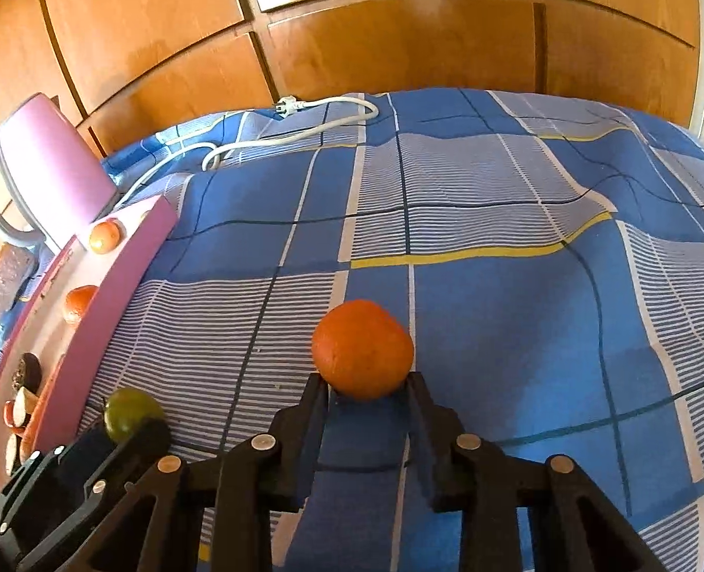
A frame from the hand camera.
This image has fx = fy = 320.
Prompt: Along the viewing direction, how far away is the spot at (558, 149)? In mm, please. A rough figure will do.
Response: 225

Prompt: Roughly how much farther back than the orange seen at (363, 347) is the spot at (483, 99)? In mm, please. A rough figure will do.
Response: 208

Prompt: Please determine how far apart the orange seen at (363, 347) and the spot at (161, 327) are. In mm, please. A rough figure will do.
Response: 146

